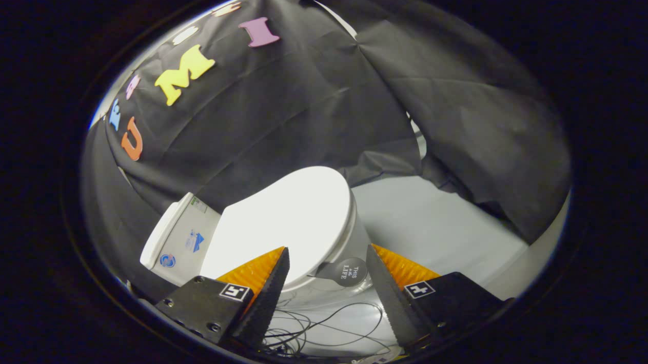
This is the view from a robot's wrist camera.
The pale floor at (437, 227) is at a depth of 53.8 cm.
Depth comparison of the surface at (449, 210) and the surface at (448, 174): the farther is the surface at (448, 174).
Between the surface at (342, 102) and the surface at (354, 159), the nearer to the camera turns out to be the surface at (342, 102).
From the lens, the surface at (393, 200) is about 81.1 cm away.
